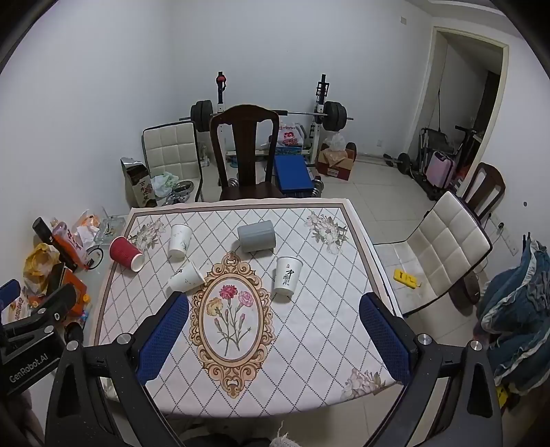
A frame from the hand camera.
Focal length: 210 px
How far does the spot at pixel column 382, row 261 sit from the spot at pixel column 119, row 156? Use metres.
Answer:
1.428 meters
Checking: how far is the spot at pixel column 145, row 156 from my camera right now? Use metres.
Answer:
1.140 meters
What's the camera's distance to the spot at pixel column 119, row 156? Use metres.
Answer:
0.851 meters
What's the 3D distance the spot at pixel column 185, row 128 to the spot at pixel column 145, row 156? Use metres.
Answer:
0.335 meters
